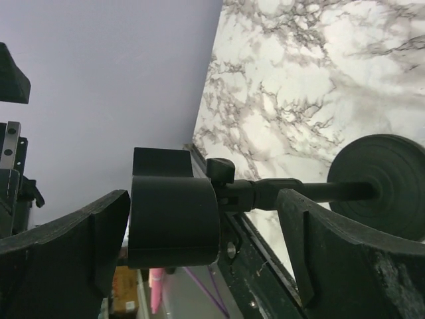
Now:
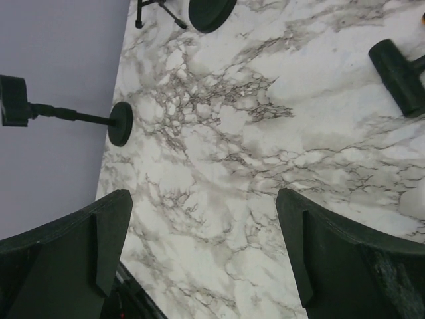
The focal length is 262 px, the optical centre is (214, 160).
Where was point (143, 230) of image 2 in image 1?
[250, 149]
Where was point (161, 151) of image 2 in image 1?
[284, 51]
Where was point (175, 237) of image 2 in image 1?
[292, 159]
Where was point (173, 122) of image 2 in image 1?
[309, 7]
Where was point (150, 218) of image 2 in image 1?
[260, 136]
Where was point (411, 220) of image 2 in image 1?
out of view
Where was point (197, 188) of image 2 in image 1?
[337, 96]
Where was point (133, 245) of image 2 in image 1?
[236, 165]
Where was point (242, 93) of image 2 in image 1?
out of view
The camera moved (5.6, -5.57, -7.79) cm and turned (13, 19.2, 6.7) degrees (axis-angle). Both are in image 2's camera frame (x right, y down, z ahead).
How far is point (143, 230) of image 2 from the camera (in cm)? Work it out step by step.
Same point in image 1: (250, 149)
Lens distortion: small
Corrected for the turn = (250, 149) rotated by (-13, -19.2, -6.7) degrees = (163, 211)
Disparity in x = 163 - 143 = 20 px
Pixels from centre = 163 - 214 = -51 px
Depth = (focal length * move right - pixels from centre * move ahead) / disparity = (262 * 5.6 - (-51) * (-7.79)) / 20 = (1467.2 - 397.29) / 20 = 1069.91 / 20 = 53.5 cm
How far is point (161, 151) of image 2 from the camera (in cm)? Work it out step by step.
Same point in image 1: (284, 51)
Lens distortion: small
Corrected for the turn = (284, 51) rotated by (-13, -19.2, -6.7) degrees = (184, 116)
Disparity in y = 116 - 151 = -35 px
Pixels from centre = 116 - 160 = -44 px
Depth = (focal length * move down - pixels from centre * move ahead) / disparity = (262 * (-5.57) - (-44) * (-7.79)) / (-35) = (-1459.34 - 342.76) / (-35) = -1802.1 / (-35) = 51.5 cm
